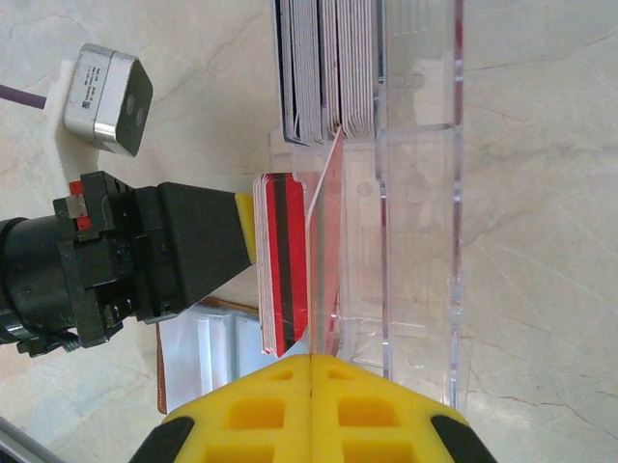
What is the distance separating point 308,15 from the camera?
13.2 centimetres

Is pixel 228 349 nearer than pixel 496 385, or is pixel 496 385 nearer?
pixel 496 385

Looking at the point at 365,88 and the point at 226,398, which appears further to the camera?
the point at 365,88

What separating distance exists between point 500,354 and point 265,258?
5.05 inches

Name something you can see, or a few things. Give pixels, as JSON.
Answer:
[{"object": "thin clear divider", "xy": [326, 231]}]

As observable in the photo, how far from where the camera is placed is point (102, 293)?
0.506 ft

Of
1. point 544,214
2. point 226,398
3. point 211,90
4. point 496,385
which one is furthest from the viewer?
point 211,90

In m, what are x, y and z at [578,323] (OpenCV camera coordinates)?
(0.126, 0.042, 0.173)

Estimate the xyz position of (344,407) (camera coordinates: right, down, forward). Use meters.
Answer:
(0.007, 0.033, 0.070)

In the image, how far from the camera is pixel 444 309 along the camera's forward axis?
0.652ft

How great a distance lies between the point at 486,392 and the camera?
19.6 centimetres

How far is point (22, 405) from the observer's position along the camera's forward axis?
41.9 centimetres

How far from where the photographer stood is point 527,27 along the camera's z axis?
0.164 metres

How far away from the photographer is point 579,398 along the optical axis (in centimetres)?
17.8

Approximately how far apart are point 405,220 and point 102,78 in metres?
0.159

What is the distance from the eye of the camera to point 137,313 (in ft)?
0.603

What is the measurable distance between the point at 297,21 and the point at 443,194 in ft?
0.353

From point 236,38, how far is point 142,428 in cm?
32.4
